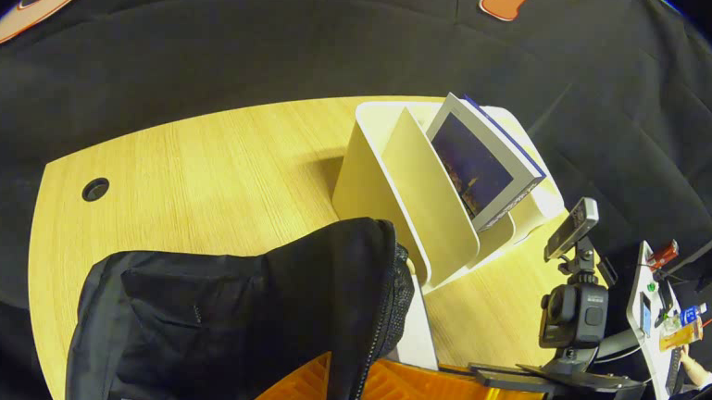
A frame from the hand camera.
Q: I want to know how far pixel (x=224, y=264) is from the camera.
A. 6.2 inches
B. 12.7 inches
A: B. 12.7 inches
Q: I want to know how far pixel (x=127, y=331) is from the camera.
A. 9.0 inches
B. 18.5 inches
A: A. 9.0 inches
Q: I want to know how far the bench at pixel (x=193, y=173) is from the camera.
A. 9.1 inches
B. 17.9 inches
C. 35.3 inches
A: B. 17.9 inches
Q: I want to know how far pixel (x=108, y=168) is from the camera.
A. 9.8 inches
B. 16.5 inches
A: B. 16.5 inches
Q: I want to know how far pixel (x=146, y=148) is from the camera.
A. 9.2 inches
B. 73.2 inches
C. 36.7 inches
D. 18.4 inches
A: D. 18.4 inches
